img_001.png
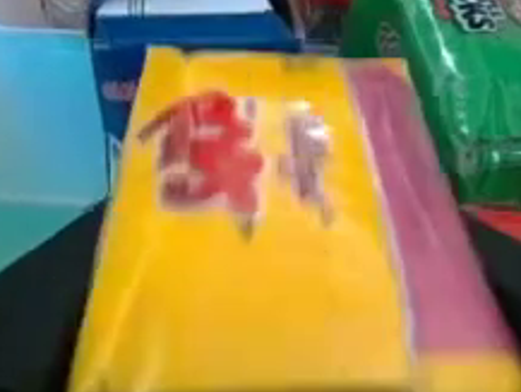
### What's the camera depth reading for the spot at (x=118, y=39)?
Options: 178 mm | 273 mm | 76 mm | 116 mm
116 mm

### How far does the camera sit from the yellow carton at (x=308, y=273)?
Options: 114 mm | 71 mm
71 mm

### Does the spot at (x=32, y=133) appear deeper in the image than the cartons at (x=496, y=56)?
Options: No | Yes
Yes

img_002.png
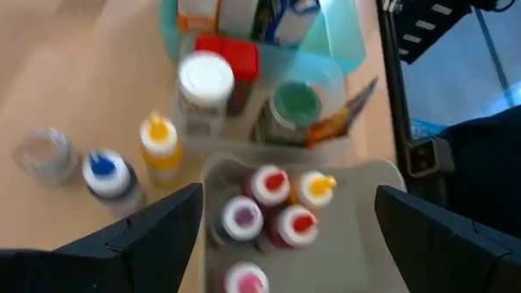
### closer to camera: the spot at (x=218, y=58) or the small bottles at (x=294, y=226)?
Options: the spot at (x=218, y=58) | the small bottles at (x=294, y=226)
the small bottles at (x=294, y=226)

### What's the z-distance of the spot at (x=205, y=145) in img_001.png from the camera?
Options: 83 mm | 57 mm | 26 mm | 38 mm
83 mm

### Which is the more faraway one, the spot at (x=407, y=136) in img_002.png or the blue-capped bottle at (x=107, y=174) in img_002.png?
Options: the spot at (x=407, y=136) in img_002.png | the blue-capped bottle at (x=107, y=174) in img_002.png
the spot at (x=407, y=136) in img_002.png

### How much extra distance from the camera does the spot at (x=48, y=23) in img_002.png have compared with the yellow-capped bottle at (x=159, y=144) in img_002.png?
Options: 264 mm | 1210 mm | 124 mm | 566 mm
124 mm

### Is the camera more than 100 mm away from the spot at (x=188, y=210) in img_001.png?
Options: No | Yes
No

